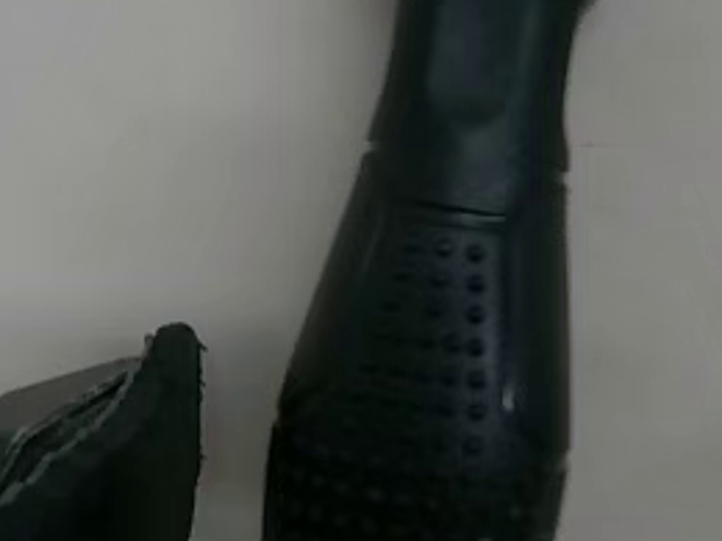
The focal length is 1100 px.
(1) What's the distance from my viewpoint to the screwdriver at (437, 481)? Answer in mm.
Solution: 84
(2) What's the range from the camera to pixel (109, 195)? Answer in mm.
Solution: 107
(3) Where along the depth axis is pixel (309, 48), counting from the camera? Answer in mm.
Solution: 101
